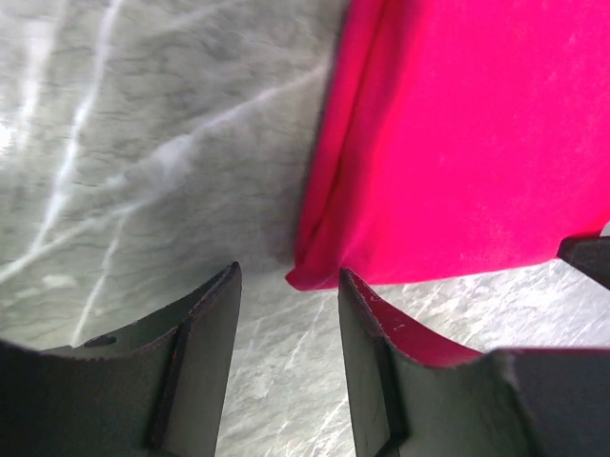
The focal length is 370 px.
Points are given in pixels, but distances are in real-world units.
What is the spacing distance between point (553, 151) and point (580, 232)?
0.312 ft

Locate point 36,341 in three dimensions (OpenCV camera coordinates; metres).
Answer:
(-0.094, 0.039, 0.130)

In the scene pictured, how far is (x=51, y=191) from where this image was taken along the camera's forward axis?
109 millimetres

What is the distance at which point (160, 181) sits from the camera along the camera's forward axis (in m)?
0.123

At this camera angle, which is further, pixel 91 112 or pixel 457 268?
pixel 457 268

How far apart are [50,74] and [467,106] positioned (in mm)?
148

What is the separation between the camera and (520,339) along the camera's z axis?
0.338m

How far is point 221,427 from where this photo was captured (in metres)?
0.202

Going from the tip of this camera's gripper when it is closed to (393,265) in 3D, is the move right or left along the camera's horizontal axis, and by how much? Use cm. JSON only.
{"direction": "right", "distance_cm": 4.9}

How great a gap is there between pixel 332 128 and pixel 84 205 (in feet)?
0.284

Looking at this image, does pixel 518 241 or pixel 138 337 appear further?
pixel 518 241

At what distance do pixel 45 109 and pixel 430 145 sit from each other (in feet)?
0.444

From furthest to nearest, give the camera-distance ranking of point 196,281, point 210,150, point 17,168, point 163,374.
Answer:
point 196,281
point 210,150
point 17,168
point 163,374

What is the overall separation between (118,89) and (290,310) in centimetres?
11.9

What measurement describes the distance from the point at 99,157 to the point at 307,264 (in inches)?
3.32

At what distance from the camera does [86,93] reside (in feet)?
0.333

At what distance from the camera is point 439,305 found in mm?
241

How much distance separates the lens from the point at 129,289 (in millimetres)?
137

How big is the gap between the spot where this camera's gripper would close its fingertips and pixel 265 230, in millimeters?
20

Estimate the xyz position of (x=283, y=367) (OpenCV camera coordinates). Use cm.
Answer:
(-1.1, 7.4, 20.0)

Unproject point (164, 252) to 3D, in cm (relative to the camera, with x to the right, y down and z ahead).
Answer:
(-5.1, 0.8, 13.6)

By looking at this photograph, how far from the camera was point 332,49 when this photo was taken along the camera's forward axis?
0.127m

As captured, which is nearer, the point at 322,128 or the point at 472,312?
the point at 322,128

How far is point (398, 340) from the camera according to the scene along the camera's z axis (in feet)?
0.257

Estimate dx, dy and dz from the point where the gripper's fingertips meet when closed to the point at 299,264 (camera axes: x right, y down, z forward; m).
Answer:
(0.004, -0.004, 0.009)

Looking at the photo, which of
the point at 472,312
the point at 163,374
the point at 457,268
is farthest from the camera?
the point at 472,312

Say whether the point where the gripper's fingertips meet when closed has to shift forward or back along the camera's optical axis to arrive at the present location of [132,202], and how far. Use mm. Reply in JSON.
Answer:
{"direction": "back", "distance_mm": 28}
